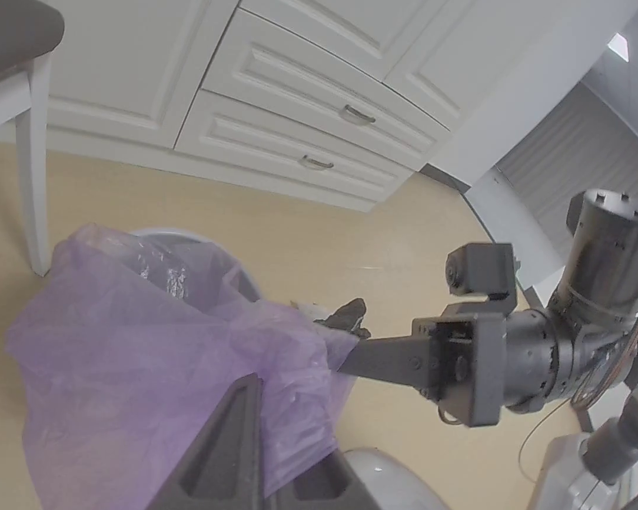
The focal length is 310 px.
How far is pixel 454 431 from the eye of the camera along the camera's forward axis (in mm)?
861

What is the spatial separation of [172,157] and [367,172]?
0.605 meters

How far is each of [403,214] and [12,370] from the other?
4.821ft

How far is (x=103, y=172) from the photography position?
580 millimetres

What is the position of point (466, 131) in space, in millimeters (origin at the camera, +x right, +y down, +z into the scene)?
(975, -767, 1818)

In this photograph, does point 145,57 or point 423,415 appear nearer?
point 145,57

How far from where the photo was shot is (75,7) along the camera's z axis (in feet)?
0.988

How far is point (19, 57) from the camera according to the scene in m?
0.122

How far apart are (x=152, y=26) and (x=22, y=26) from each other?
0.370m

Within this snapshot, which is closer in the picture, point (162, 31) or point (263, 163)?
point (162, 31)

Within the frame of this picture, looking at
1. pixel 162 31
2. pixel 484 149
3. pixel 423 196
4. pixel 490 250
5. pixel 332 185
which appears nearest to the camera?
pixel 490 250

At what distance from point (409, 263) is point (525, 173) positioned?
5.718m

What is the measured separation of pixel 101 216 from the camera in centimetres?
52.9

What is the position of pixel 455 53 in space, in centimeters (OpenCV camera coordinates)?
(37.5, -50.3, 67.3)

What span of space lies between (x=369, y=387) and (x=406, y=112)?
0.733m

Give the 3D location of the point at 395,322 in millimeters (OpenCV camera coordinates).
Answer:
(241, 210, 953)

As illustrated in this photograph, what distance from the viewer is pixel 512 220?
3492mm

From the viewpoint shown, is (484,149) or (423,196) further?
(484,149)

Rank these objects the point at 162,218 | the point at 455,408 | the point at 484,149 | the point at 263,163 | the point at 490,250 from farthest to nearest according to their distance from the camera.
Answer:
the point at 484,149 → the point at 263,163 → the point at 162,218 → the point at 490,250 → the point at 455,408

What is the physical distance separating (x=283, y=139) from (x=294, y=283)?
0.370m

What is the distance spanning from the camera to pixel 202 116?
23.59 inches

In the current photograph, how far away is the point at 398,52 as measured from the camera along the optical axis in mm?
625

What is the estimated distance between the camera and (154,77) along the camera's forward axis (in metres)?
0.479
